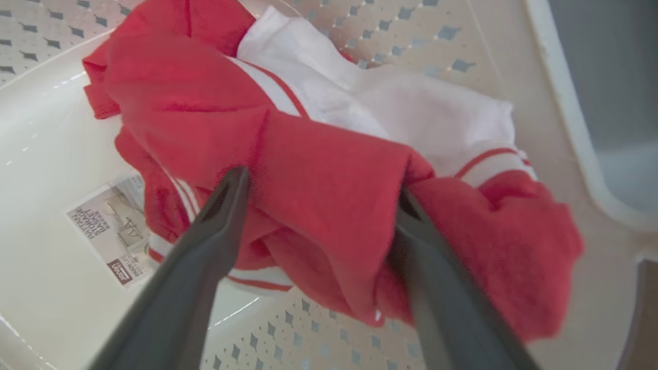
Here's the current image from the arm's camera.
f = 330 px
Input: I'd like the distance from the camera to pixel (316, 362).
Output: About 0.174 metres.
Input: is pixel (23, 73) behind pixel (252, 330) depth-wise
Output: No.
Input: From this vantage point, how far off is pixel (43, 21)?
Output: About 0.130 metres.
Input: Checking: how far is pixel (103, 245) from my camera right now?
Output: About 0.193 metres.
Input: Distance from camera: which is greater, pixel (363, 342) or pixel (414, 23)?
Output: Pixel (363, 342).
